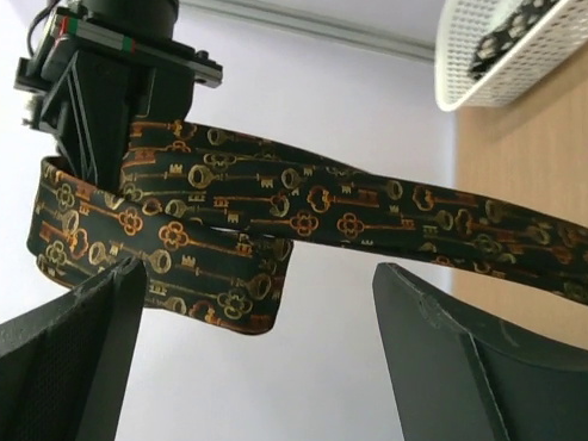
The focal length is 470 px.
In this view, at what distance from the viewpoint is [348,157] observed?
84.3cm

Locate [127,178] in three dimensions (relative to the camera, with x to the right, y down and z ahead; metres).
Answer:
(-0.069, -0.017, 0.189)

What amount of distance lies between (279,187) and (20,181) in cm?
68.0

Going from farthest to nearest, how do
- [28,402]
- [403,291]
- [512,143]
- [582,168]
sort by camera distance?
[512,143], [582,168], [403,291], [28,402]

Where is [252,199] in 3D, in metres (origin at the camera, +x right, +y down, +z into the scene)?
(-0.017, -0.008, 0.184)

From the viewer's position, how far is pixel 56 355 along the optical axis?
0.08 m

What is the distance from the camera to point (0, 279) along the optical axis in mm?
672

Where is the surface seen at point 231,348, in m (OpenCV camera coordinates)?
(-0.096, 0.196, 0.716)

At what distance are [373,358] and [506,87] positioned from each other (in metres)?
0.45

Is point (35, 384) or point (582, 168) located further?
point (582, 168)

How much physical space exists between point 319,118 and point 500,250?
68.4 cm

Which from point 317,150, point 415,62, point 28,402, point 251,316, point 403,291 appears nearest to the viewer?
point 28,402

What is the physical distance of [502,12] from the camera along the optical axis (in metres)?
0.75

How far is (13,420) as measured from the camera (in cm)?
6.8

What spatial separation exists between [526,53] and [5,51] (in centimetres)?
79.9

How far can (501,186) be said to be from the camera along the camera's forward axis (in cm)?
69.1

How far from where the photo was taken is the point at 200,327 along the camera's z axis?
2.344 feet

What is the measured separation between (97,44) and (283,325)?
0.60 metres

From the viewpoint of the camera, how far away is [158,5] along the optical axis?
0.24 meters

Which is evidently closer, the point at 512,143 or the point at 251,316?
the point at 251,316

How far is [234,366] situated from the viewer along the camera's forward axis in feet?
2.33

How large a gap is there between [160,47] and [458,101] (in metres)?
0.56

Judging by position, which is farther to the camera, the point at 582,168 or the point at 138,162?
the point at 582,168
